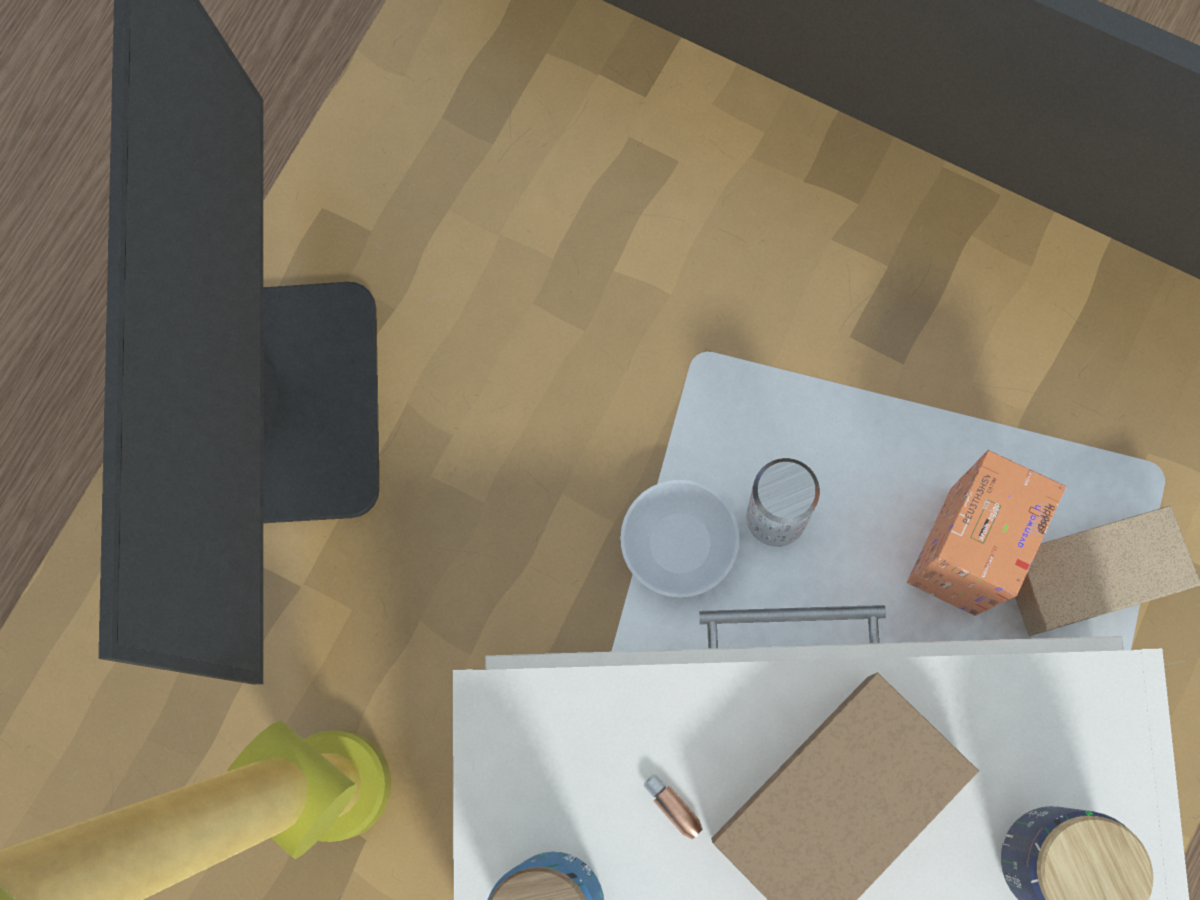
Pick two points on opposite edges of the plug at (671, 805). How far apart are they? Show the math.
Physical span ≈ 5.3 cm
Edges: (648, 778), (697, 834)
Apparent span = √((697 - 648)² + (834 - 778)²) = 74 px
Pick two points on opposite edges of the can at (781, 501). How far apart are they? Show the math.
Physical span ≈ 5.1 cm
Edges: (752, 487), (810, 516)
Apparent span = √((810 - 752)² + (516 - 487)²) = 65 px
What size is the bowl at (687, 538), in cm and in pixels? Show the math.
Physical span ≈ 10.2 cm
Edges: (621, 538), (739, 538)
Apparent span = 739 - 621 = 118 px
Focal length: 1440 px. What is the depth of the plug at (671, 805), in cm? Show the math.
Distance = focal length · physical span / apparent span = 1440 · 5.3 / 74 = 103.1 cm
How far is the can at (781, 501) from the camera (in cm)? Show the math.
Distance = focal length · physical span / apparent span = 1440 · 5.1 / 65 = 113.0 cm
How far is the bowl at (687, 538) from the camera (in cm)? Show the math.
Distance = focal length · physical span / apparent span = 1440 · 10.2 / 118 = 124.5 cm
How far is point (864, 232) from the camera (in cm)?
131.8
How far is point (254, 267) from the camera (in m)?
1.225
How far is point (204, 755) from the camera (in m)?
1.256
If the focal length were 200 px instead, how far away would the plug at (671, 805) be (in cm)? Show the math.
Distance = focal length · physical span / apparent span = 200 · 5.3 / 74 = 14.3 cm
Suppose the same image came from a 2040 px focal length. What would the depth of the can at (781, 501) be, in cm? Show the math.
Distance = focal length · physical span / apparent span = 2040 · 5.1 / 65 = 160.1 cm
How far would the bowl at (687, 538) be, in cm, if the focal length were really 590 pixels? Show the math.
Distance = focal length · physical span / apparent span = 590 · 10.2 / 118 = 51.0 cm
